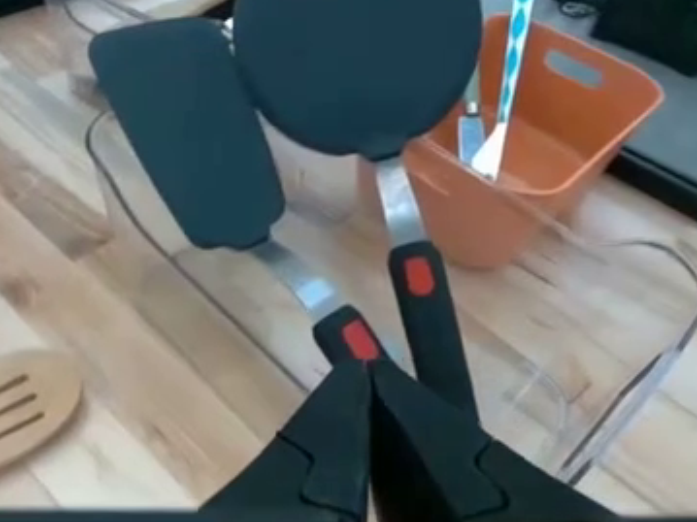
Operator: Guess how far the surface at x=187, y=268 is from the lens. (Unit: mm)
Robot: 378 mm
Operator: What's the range from the camera to the surface at x=214, y=228 in mm?
Robot: 312 mm
Operator: how far between the surface at x=20, y=495 and the surface at x=187, y=268
(Unit: mm)
Robot: 155 mm
Operator: What is the depth value of the surface at x=696, y=220 in mm?
Robot: 491 mm
Operator: does the camera sit more than 810 mm from the surface at x=387, y=134
Answer yes or no.
Robot: no
Operator: Which is closer to where the photo was taken from, the surface at x=459, y=195 or the surface at x=20, y=495?
Robot: the surface at x=20, y=495
Operator: So how far away from us is the surface at x=647, y=466 in this picture in mm?
Robot: 335 mm
